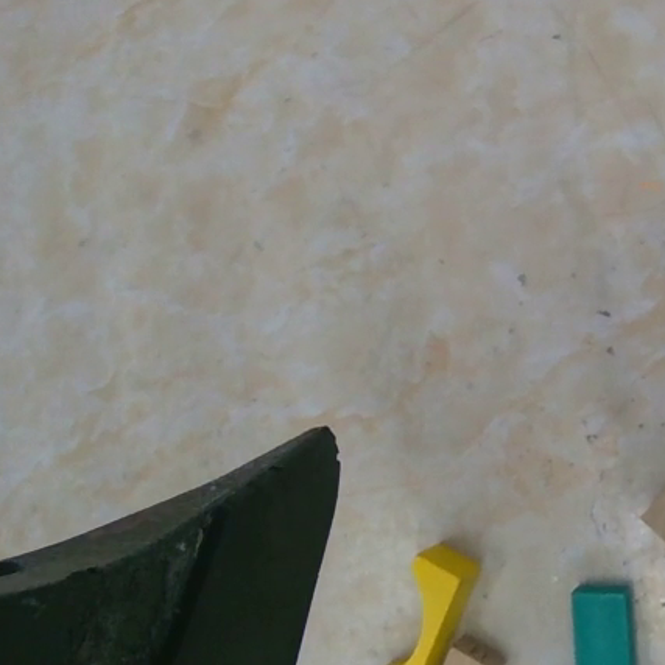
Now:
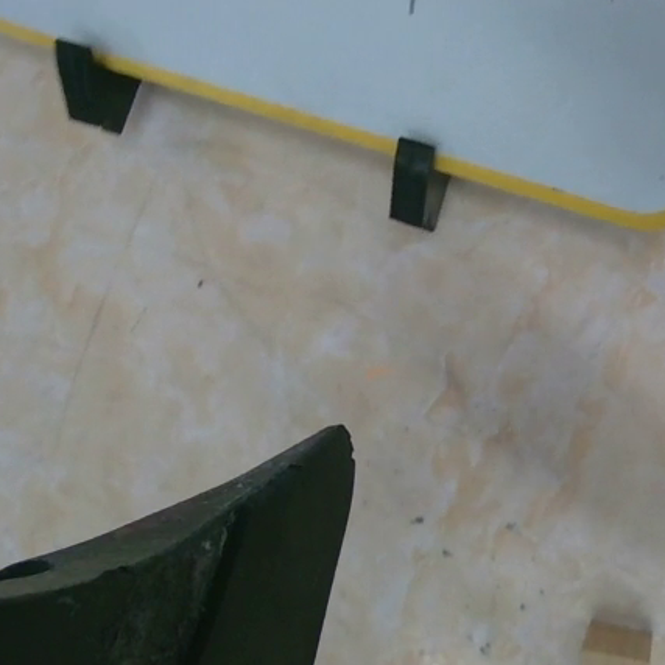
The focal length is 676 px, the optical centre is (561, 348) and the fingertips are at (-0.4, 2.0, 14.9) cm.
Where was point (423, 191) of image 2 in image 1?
out of view
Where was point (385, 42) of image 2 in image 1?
out of view
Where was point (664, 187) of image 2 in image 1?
out of view
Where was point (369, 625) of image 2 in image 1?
[517, 364]
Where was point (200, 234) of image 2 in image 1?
out of view
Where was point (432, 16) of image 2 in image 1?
out of view
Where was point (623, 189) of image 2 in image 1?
out of view
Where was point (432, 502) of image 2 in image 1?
[625, 307]
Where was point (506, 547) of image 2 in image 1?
[659, 375]
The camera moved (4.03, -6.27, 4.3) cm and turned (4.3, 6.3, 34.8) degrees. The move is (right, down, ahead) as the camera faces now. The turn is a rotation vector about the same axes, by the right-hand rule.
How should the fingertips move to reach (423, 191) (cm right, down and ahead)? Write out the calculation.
Same point in image 1: out of view, so can't triangulate
Estimated depth ≈ 23.8 cm
Right of the camera = (x - centre x) × depth / focal length = (423 - 561) × 23.8 / 676 = -4.9 cm
Down from the camera = (y - centre y) × depth / focal length = (191 - 348) × 23.8 / 676 = -5.5 cm
From the fingertips = (right, down, depth) - fingertips = (-4.9, -5.5, 23.8) - (-0.4, 2.0, 14.9) = (-4.5, -7.5, 8.9) cm
Between the fingers? no
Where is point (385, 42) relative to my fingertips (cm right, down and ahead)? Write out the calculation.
Same point in image 1: out of view, so can't triangulate
Estimated depth ≈ 21.7 cm
Right of the camera = (x - centre x) × depth / focal length = (385 - 561) × 21.7 / 676 = -5.6 cm
Down from the camera = (y - centre y) × depth / focal length = (42 - 348) × 21.7 / 676 = -9.8 cm
From the fingertips = (right, down, depth) - fingertips = (-5.6, -9.8, 21.7) - (-0.4, 2.0, 14.9) = (-5.2, -11.8, 6.8) cm
Between the fingers? no
